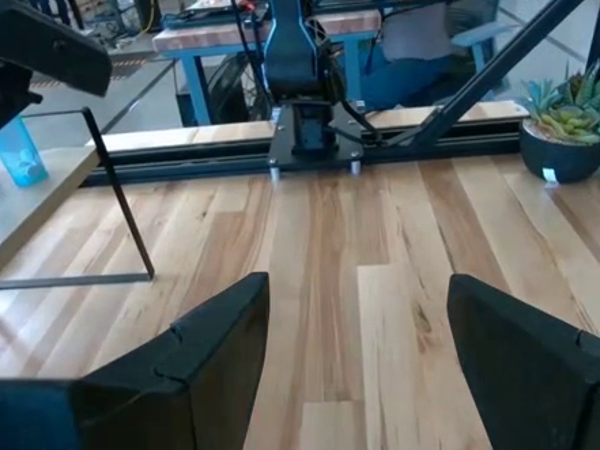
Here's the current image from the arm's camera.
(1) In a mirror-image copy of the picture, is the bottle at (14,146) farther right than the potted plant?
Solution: Yes
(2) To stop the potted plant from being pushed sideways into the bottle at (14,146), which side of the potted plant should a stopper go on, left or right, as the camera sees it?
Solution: Left
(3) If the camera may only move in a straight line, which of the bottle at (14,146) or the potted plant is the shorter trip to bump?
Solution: The bottle
